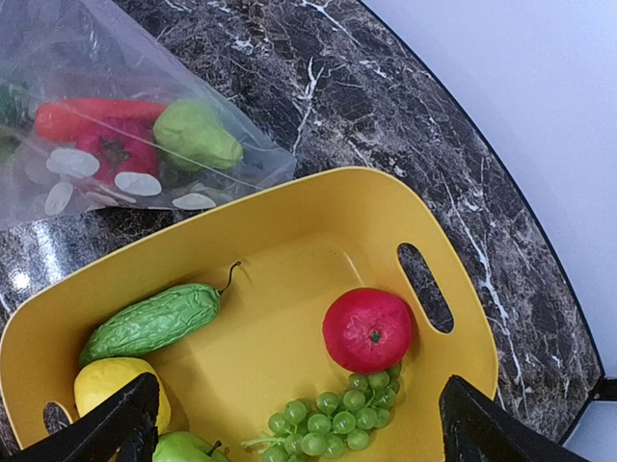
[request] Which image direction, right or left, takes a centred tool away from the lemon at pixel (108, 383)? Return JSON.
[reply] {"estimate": "right"}
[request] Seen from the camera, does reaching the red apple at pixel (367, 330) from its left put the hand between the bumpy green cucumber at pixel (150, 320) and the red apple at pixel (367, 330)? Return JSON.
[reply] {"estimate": "yes"}
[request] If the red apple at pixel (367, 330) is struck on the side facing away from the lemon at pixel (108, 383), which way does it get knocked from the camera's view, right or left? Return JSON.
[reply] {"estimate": "left"}
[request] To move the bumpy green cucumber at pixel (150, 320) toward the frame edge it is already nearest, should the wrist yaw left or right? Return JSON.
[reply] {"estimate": "right"}
